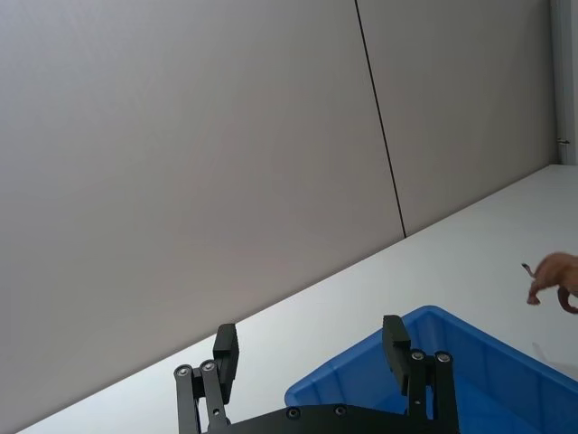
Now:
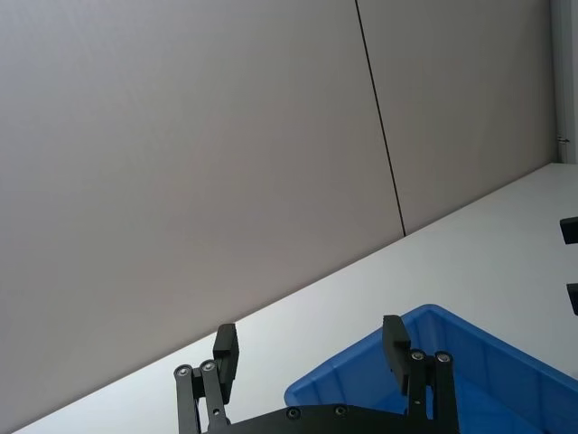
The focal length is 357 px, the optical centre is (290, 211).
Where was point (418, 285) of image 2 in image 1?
[418, 286]
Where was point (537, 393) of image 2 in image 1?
[537, 394]
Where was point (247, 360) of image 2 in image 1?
[247, 360]
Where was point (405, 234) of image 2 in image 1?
[405, 235]
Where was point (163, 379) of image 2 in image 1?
[163, 379]
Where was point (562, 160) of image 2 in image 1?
[562, 161]
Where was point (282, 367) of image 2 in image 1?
[282, 368]
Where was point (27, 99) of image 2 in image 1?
[29, 101]
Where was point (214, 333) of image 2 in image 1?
[214, 333]
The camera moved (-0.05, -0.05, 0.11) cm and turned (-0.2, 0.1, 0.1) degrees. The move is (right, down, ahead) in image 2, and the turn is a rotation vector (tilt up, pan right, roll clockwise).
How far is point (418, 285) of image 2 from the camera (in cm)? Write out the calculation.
Same point in image 1: (418, 286)
Lens distortion: small
Corrected for the turn = (418, 286) rotated by (0.2, -0.1, -0.1) degrees = (417, 284)
Disparity in x = 417 - 418 = -1 px, too small to triangulate
Depth by eye ≈ 52.4 cm
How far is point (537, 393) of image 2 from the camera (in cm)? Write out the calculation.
Same point in image 1: (537, 394)
Lens distortion: small
Corrected for the turn = (537, 394) rotated by (0.2, -0.1, -0.1) degrees = (536, 392)
Disparity in x = 536 - 537 = -1 px, too small to triangulate
Depth by eye ≈ 27.2 cm
